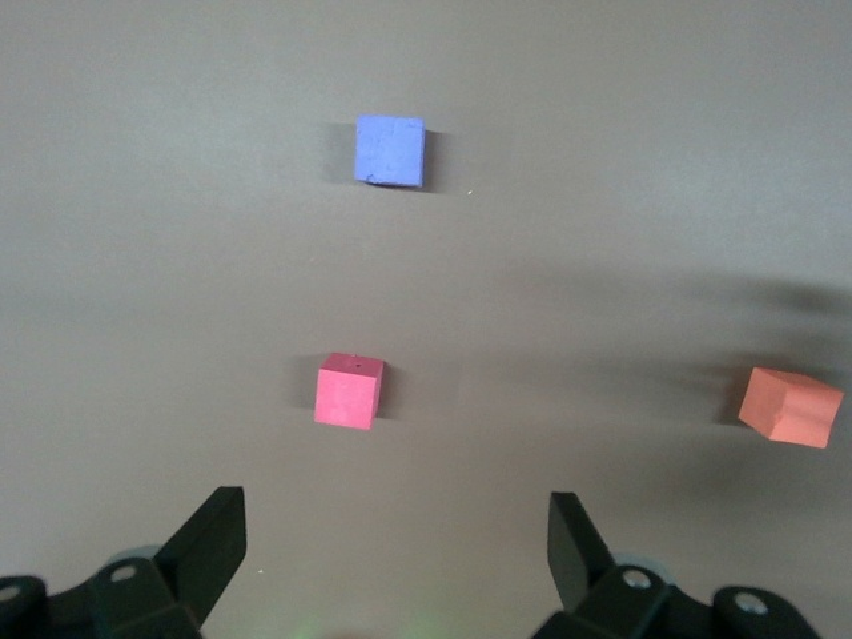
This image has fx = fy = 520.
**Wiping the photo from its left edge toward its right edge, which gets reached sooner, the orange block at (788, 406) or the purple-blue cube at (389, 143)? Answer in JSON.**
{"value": "the purple-blue cube"}

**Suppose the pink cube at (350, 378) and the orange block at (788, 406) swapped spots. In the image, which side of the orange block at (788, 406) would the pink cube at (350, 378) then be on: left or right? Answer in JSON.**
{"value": "right"}

